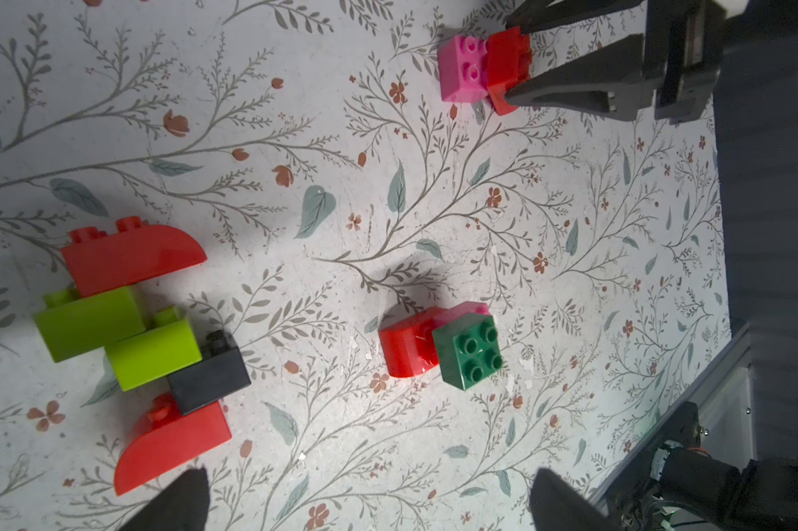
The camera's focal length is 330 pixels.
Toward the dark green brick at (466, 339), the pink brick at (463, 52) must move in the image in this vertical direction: down.
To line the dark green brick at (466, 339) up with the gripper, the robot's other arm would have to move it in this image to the left.
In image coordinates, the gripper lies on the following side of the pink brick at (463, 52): left.
